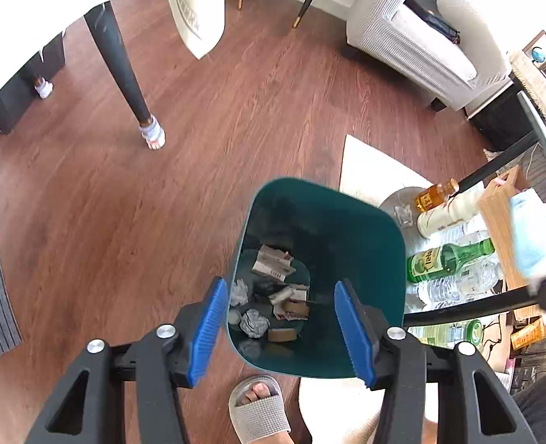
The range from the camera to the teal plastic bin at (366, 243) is 15.0 inches.
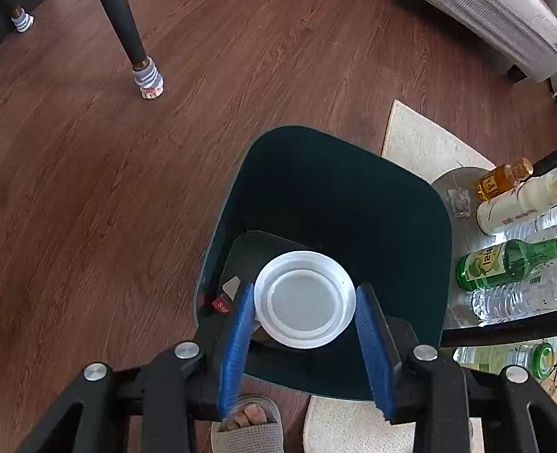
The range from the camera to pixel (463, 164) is 28.0 inches.
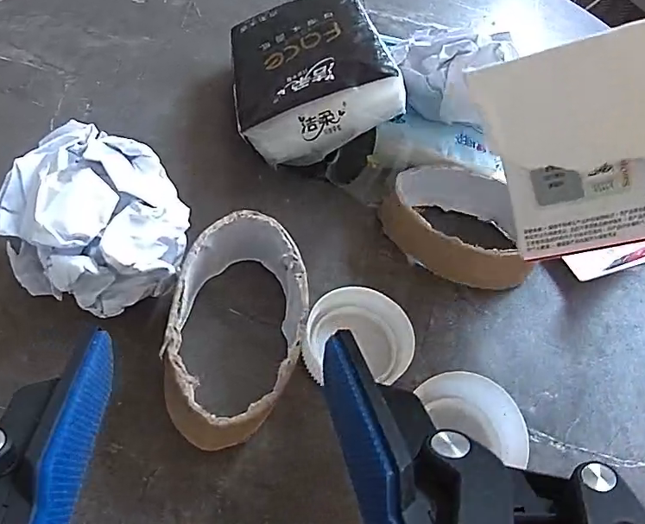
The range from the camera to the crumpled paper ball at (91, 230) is 4.6 inches.
